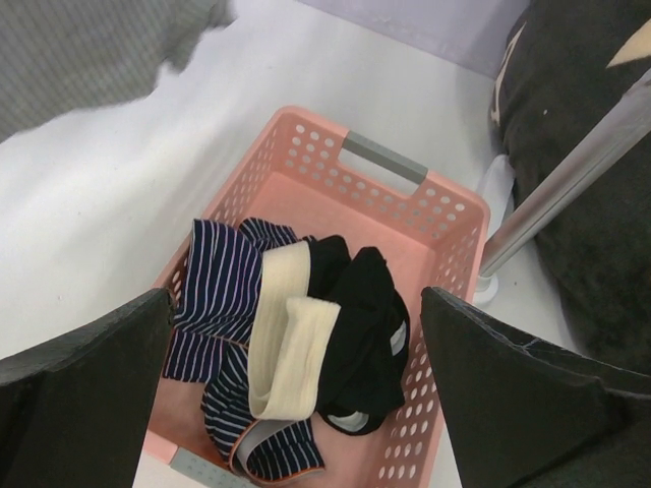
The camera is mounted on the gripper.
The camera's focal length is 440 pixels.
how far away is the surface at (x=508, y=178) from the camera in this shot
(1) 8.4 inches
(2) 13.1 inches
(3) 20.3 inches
(3) 20.3 inches
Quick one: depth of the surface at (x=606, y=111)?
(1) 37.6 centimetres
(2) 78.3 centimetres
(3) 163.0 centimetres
(1) 37.6 centimetres
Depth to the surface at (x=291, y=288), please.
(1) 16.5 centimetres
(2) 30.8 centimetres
(2) 30.8 centimetres
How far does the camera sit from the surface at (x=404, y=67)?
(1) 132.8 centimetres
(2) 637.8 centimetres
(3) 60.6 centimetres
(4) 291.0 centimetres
(3) 60.6 centimetres
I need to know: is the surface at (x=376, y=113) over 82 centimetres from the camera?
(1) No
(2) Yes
(1) No
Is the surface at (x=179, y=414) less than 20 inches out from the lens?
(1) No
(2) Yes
(2) Yes
